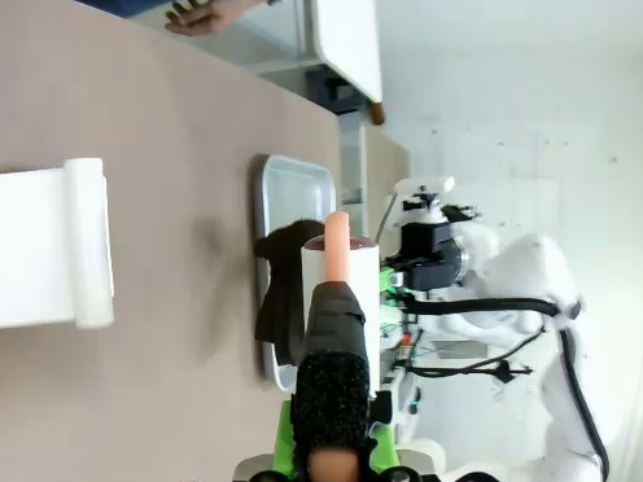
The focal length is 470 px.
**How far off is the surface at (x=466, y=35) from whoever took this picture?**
Depth: 10.8 feet.

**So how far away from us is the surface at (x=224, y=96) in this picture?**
1.9 feet.

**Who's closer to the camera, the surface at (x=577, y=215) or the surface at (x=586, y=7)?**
The surface at (x=586, y=7) is closer to the camera.

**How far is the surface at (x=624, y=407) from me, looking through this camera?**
Close to 10.5 feet.

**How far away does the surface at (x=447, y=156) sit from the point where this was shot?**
The surface at (x=447, y=156) sits about 12.1 feet away.

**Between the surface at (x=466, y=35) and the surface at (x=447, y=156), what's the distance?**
Somewhere around 3.2 feet.

